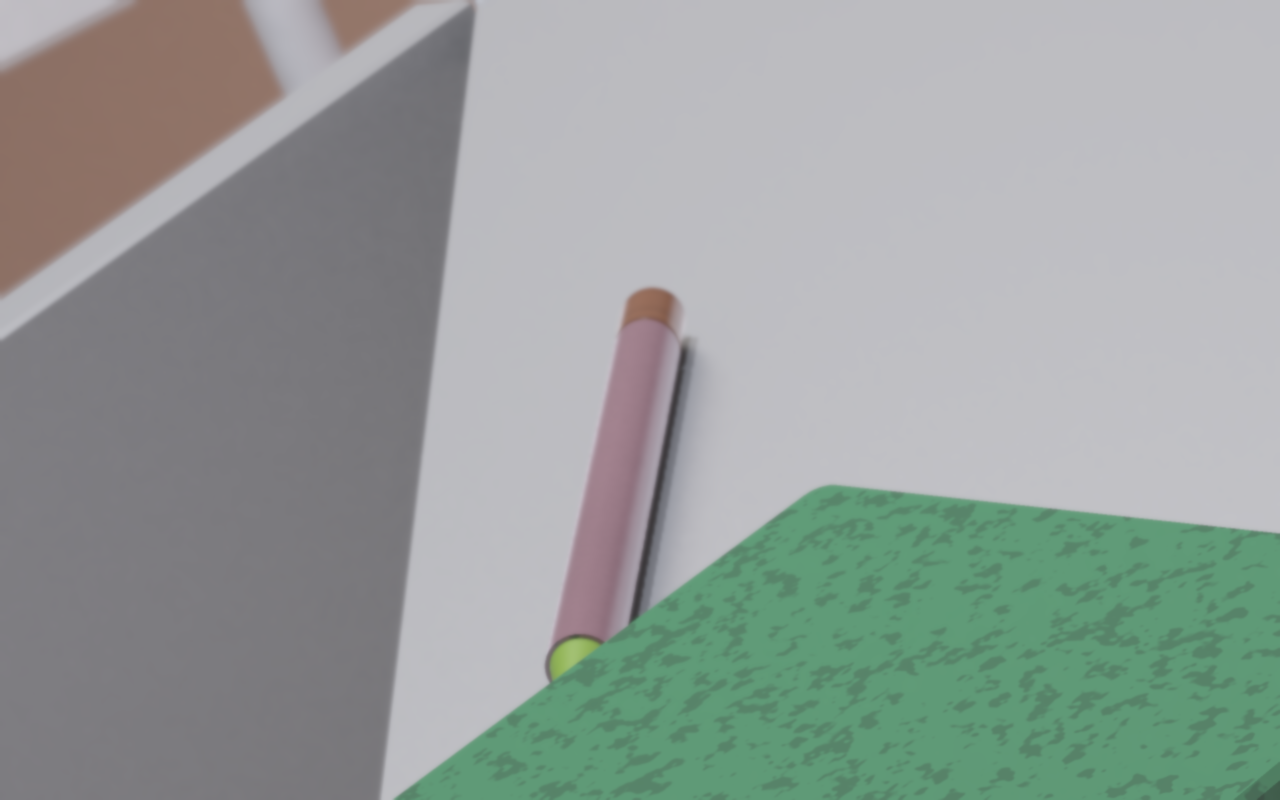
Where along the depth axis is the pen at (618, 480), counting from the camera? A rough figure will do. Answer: Around 28 inches.
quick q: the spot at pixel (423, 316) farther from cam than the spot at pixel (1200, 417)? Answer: Yes.
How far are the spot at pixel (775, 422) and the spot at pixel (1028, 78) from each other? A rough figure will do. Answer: Around 4 inches, point to point.
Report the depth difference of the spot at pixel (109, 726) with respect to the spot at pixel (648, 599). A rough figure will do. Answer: The spot at pixel (109, 726) is farther by 8 inches.
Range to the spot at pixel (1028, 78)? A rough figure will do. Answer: Around 32 inches.
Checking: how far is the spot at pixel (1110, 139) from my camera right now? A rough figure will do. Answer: Depth: 30 inches.
